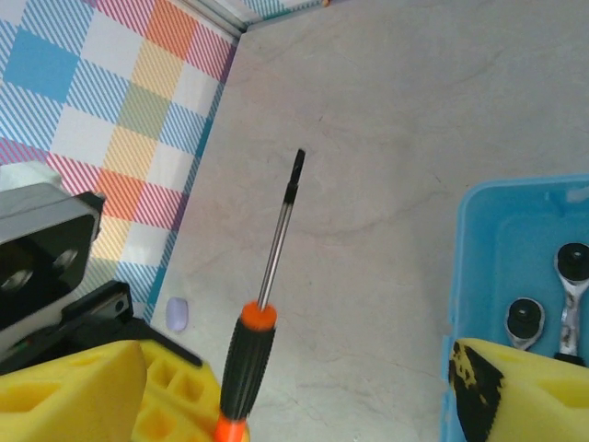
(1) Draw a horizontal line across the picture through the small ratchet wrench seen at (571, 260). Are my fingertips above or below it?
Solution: In the picture, the fingertips are below the small ratchet wrench seen at (571, 260).
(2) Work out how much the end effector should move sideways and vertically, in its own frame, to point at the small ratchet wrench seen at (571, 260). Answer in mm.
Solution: The in-plane displacement from the gripper axis to the small ratchet wrench seen at (571, 260) amounts to 208 mm to the right and 71 mm down.
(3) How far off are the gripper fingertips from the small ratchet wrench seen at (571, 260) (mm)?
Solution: Something like 271 mm.
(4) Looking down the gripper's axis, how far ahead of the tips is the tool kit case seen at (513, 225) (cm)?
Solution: That'd be 21.2 cm.
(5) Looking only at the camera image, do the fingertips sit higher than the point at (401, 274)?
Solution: No.
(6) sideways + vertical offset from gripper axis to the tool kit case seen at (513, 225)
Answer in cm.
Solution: Aligning the claw with the tool kit case seen at (513, 225) in the end effector's frame takes 19.2 cm to the right and 6.8 cm down.
